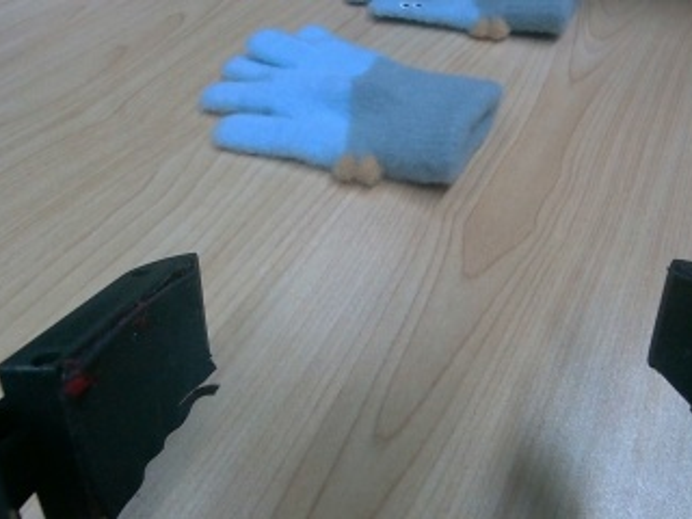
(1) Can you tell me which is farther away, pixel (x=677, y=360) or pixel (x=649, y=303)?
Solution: pixel (x=649, y=303)
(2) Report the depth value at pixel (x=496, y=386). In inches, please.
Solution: 5.0 in
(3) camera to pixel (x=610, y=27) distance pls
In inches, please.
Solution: 9.6 in
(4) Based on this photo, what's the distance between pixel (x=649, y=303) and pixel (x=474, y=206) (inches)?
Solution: 2.6 in
